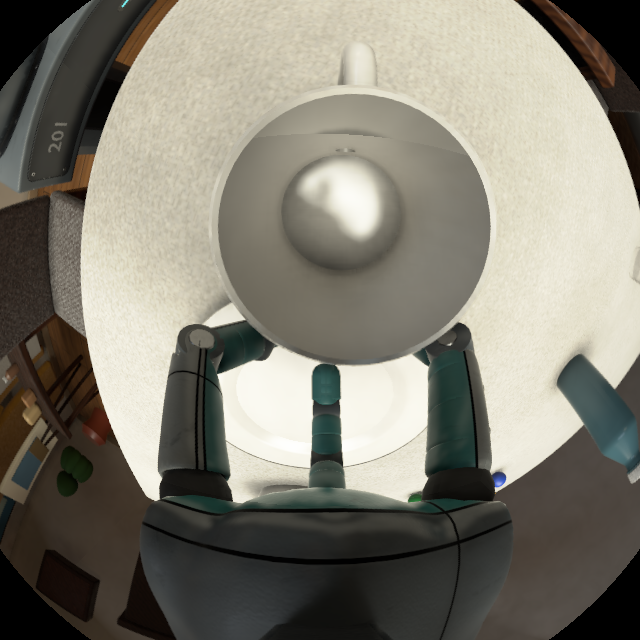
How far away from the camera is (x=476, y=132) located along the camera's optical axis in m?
0.10

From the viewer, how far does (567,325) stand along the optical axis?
18.0 centimetres

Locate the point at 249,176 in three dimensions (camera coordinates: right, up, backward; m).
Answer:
(-0.023, 0.047, -0.065)

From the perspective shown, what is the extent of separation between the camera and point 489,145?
0.11 meters

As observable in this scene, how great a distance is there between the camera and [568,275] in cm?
15.0

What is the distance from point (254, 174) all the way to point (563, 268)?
0.931 ft

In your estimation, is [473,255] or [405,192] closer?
[473,255]

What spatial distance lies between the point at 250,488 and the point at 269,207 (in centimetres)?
50.3

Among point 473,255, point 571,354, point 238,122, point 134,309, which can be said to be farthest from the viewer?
point 571,354

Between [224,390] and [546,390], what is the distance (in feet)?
1.48

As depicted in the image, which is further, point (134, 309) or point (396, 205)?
point (134, 309)

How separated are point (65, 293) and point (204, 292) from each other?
0.82 meters

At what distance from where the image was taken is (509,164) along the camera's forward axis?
0.365 feet

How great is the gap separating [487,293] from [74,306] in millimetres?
1016

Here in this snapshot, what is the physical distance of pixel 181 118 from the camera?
0.338ft

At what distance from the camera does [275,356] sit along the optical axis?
0.20 m

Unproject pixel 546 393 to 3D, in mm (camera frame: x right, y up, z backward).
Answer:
(364, -118, -244)

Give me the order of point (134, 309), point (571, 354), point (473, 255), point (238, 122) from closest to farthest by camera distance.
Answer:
1. point (473, 255)
2. point (238, 122)
3. point (134, 309)
4. point (571, 354)

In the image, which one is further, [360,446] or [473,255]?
[360,446]

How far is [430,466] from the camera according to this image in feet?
0.15

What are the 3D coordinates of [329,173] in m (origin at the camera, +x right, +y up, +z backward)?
(0.006, 0.089, -0.125)

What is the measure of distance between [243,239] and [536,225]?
22.7 centimetres

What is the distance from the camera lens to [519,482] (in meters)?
1.80
